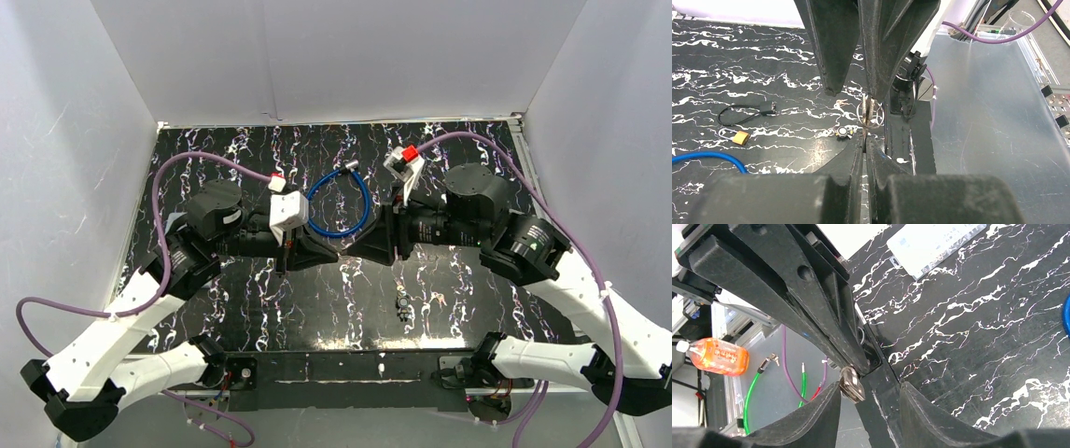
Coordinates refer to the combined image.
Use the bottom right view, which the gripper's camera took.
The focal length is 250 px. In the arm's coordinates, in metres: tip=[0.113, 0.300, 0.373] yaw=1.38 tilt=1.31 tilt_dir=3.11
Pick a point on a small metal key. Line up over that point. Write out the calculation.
Small metal key: at (852, 385)
Where the gripper would land: (971, 431)
Error right in the image ≈ -0.019 m
Error up in the image ≈ 0.005 m
Image right, in the arm's axes = (cos(yaw), sin(yaw)) = (cos(1.38), sin(1.38)) = (0.190, 0.982)
Image up, in the arm's axes = (-sin(yaw), cos(yaw)) = (-0.982, 0.190)
Move = error right × image right + error up × image up = -0.019 × (0.190, 0.982) + 0.005 × (-0.982, 0.190) = (-0.009, -0.018) m
Goal = tip + move = (0.113, 0.300) + (-0.009, -0.018) = (0.104, 0.282) m
Length of the move = √((-0.009)² + (-0.018)²) = 0.02012 m
Already lined up (within 0.02 m)? 0.02012 ≥ 0.02, so no
